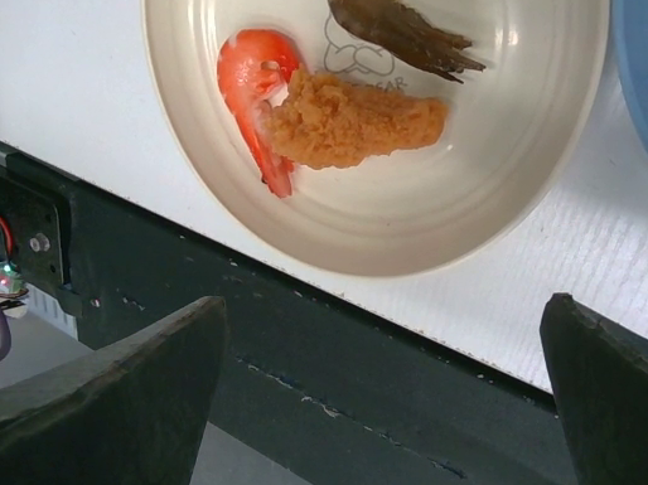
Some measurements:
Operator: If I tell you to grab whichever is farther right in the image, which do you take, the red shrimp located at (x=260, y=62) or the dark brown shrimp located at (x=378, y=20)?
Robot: The dark brown shrimp.
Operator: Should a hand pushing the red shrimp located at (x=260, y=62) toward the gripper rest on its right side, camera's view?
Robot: No.
